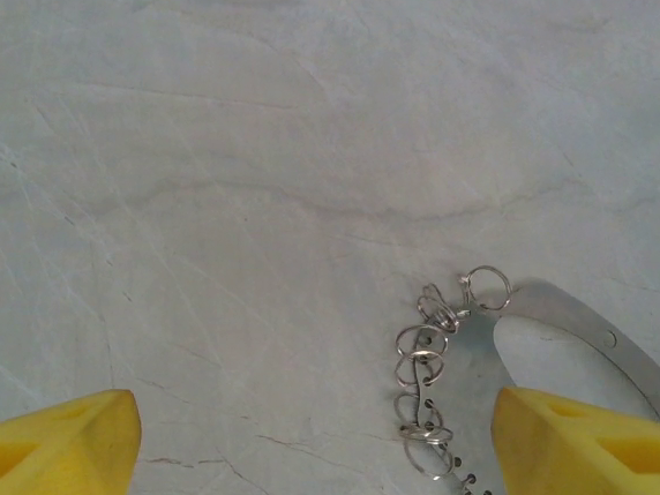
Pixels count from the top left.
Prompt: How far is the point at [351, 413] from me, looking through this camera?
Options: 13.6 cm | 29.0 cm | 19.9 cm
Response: 19.9 cm

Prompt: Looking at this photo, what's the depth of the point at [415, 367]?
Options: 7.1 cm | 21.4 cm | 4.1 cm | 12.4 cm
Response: 21.4 cm

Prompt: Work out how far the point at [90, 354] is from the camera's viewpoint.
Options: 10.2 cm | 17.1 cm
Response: 17.1 cm

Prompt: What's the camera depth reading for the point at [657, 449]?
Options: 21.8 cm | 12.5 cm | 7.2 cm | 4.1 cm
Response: 7.2 cm

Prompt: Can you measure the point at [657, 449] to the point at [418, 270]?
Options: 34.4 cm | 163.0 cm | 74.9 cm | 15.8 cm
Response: 15.8 cm

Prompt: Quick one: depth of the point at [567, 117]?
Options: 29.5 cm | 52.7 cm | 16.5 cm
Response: 29.5 cm

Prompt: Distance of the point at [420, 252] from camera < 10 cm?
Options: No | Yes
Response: No

